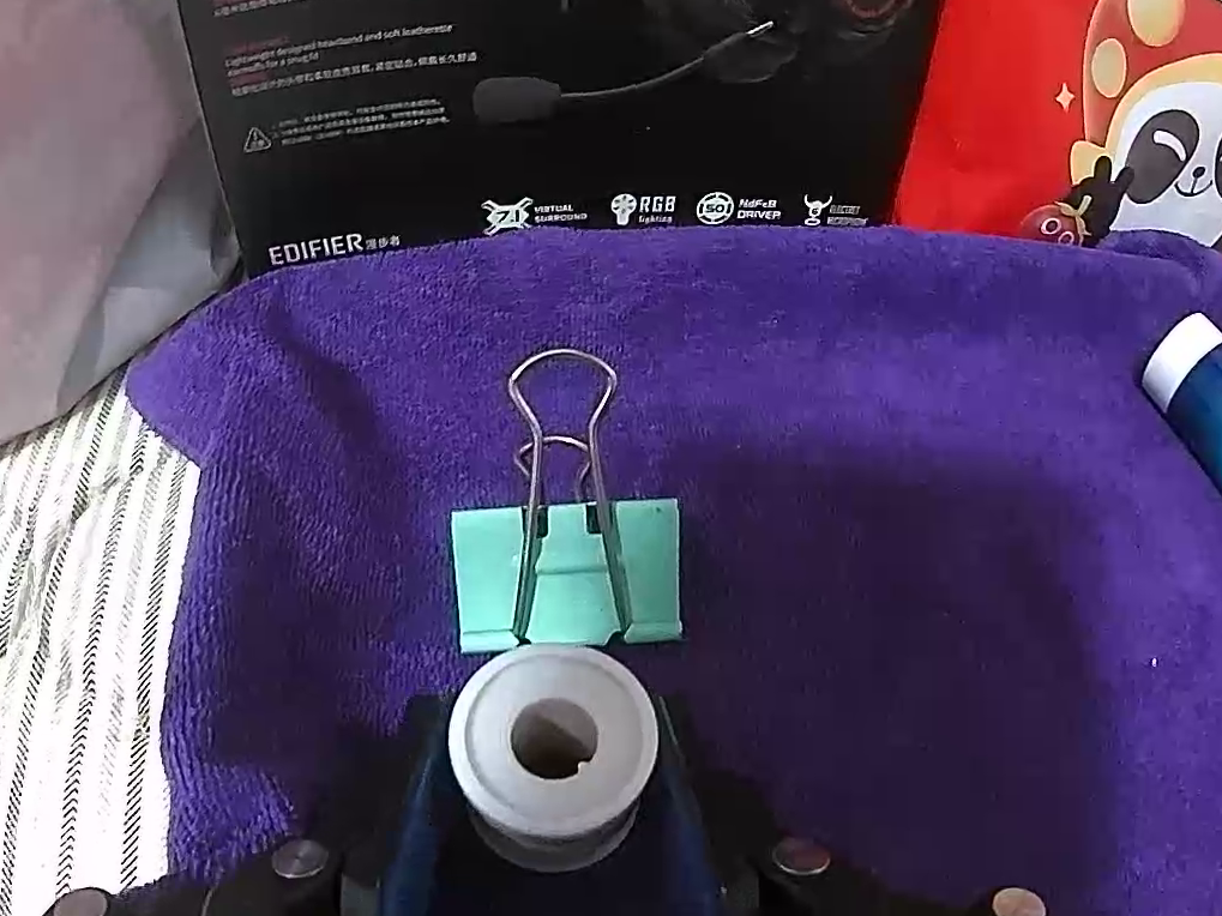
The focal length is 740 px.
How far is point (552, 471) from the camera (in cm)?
15.9
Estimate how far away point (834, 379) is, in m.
0.175
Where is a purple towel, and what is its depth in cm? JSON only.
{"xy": [981, 621], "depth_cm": 13.7}
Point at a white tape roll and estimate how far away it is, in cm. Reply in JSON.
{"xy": [555, 729], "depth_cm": 10.2}
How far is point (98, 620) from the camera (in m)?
0.147
